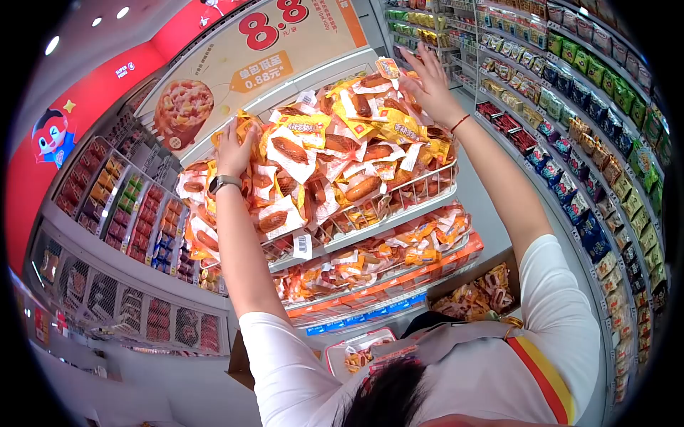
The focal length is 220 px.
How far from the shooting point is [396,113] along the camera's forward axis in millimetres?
348

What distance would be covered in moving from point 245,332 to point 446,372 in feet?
0.939

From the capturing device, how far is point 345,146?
0.356 m

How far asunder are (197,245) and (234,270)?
0.719 feet

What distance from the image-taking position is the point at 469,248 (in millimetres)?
771

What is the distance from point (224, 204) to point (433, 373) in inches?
16.27

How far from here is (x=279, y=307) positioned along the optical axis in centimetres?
33.2

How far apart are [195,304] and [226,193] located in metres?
1.877

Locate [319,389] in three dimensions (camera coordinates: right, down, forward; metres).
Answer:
(-0.030, 0.230, 0.220)

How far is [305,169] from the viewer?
1.178 feet

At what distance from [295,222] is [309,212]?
33 mm

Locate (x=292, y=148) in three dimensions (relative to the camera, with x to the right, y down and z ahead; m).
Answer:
(-0.085, -0.110, 0.349)

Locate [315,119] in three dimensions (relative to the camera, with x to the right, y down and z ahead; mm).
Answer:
(-49, -168, 360)

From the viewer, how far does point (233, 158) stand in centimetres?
37.5

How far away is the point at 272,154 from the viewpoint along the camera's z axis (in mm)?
370

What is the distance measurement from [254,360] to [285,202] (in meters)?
0.277

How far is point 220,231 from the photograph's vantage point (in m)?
0.338

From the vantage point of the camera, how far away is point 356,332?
1.331m
